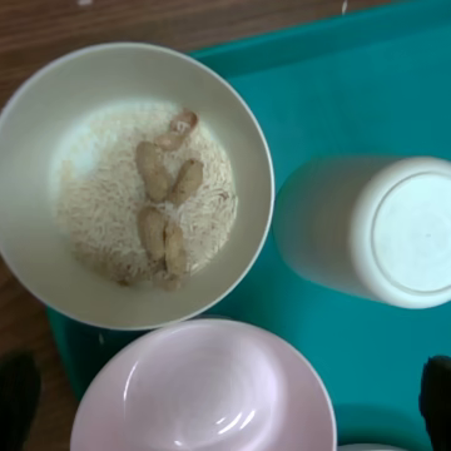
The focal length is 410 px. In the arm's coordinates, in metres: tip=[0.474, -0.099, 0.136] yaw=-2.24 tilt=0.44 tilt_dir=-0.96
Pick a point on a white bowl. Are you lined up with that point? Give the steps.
White bowl: at (107, 74)
Where the gripper would land: (203, 293)
Error right in the picture: about -0.043 m
Error up in the picture: about 0.098 m
Picture right, in the arm's axes = (cos(yaw), sin(yaw)) = (cos(-2.24), sin(-2.24)) = (-0.620, -0.784)
Picture up, in the arm's axes = (-sin(yaw), cos(yaw)) = (0.784, -0.620)
Move = error right * picture right + error up * picture up = -0.043 * (-0.620, -0.784) + 0.098 * (0.784, -0.620) = (0.103, -0.027) m
Target = tip + move = (0.474, -0.099) + (0.103, -0.027) = (0.577, -0.126) m
Distance to move = sqrt(0.103^2 + (-0.027)^2) = 0.106 m
Lined up (within 0.02 m)? 0.106 >= 0.02, so no
